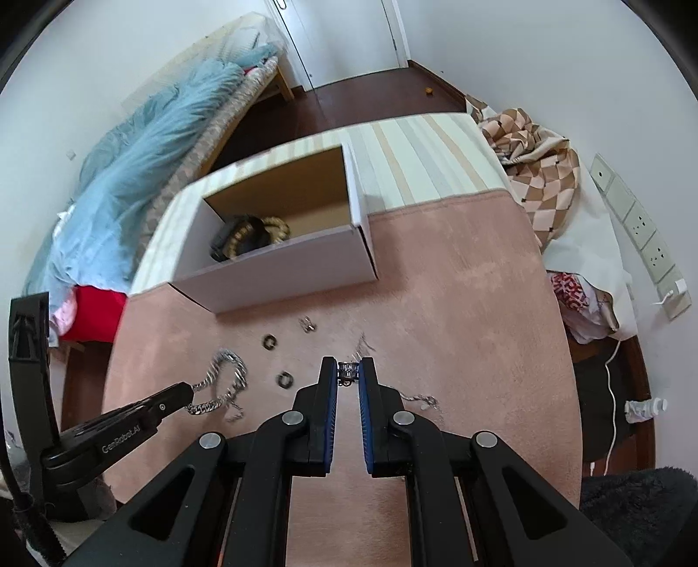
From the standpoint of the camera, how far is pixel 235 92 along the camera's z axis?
2.881ft

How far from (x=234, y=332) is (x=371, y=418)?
0.670 ft

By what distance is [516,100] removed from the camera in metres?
0.639

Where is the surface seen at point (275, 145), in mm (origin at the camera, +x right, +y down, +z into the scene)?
(-423, -900, 1375)

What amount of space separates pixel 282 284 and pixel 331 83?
242.8 cm

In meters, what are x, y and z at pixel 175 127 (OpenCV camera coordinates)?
(-0.487, -0.481, 0.535)

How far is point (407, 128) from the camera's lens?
1.115ft

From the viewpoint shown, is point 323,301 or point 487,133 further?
point 487,133

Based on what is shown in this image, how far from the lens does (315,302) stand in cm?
23.7

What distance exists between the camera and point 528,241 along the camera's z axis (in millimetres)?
206

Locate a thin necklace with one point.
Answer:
[349, 371]

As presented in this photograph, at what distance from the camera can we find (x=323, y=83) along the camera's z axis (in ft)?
5.882

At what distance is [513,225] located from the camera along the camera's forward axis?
21.8 centimetres

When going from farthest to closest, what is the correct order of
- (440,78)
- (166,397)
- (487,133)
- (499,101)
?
(440,78)
(499,101)
(487,133)
(166,397)

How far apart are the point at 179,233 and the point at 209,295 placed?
9.12 inches

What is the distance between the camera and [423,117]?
0.347 metres

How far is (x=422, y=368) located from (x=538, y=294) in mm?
117

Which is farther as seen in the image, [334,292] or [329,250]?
[334,292]
